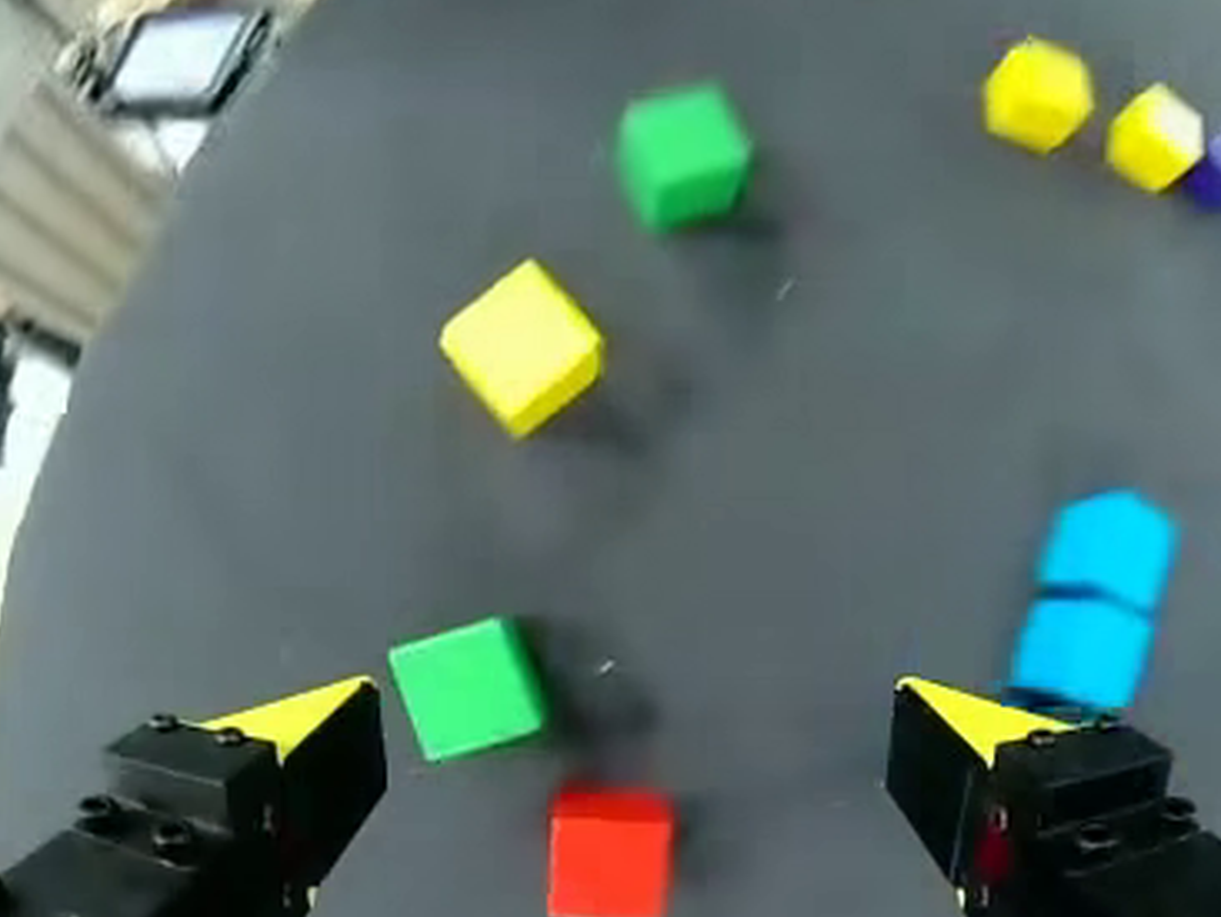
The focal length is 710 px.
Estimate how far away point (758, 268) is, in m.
0.219
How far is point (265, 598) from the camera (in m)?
0.185
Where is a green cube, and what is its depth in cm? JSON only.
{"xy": [465, 681], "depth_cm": 15.9}
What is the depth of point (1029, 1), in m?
0.265
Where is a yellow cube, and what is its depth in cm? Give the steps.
Pixel: (525, 348)
Opposite edges: (476, 388), (576, 306)
Span in pixels = √((576 − 476)² + (388 − 306)²) = 129 px
Real span ≈ 3.3 cm
Depth = focal length × real span / span in pixels = 710 × 3.3 / 129 = 18.2 cm
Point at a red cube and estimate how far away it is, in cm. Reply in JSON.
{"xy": [615, 835], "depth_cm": 15.4}
